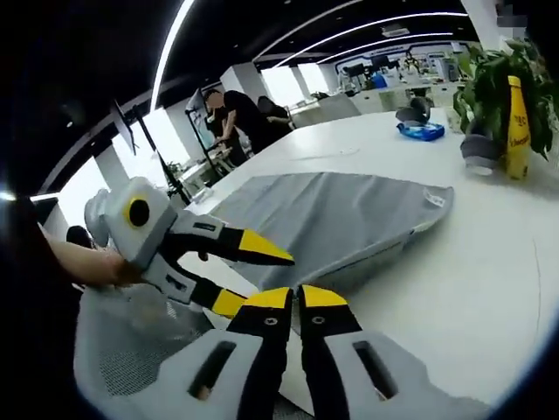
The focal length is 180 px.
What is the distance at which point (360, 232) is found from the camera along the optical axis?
275 millimetres

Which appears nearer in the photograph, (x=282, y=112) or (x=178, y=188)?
(x=178, y=188)

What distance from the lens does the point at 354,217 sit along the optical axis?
1.014 ft

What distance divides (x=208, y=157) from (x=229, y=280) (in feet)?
6.756

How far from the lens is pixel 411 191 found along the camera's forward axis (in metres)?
0.295

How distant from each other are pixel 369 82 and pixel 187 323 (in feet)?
13.176

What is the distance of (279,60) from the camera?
4755 mm

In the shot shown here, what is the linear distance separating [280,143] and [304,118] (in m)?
2.331

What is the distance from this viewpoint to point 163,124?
3.688m

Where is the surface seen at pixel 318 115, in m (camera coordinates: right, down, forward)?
(0.516, -1.584, 3.009)

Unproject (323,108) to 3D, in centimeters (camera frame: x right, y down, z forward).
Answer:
(28.0, -77.6, 135.6)

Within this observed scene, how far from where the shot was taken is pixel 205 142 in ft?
6.525

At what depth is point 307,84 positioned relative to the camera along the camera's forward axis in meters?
5.495

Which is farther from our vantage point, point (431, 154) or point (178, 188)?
point (178, 188)

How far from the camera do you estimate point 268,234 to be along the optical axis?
0.370 meters

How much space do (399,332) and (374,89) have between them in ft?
11.698

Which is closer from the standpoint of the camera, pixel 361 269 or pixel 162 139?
pixel 361 269
